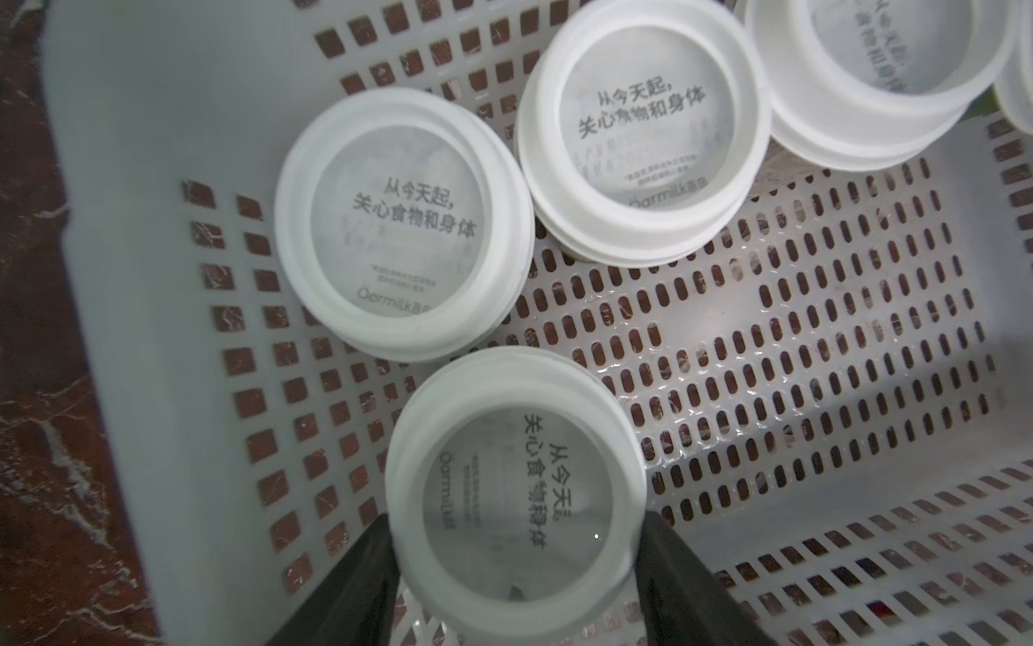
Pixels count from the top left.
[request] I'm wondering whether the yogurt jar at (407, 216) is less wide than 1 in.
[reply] No
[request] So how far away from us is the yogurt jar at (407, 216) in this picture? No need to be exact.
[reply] Around 10 cm.
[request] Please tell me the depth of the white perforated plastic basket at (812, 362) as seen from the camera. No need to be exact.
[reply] Depth: 18 cm.
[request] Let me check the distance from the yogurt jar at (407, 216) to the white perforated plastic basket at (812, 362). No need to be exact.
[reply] Around 20 cm, point to point.
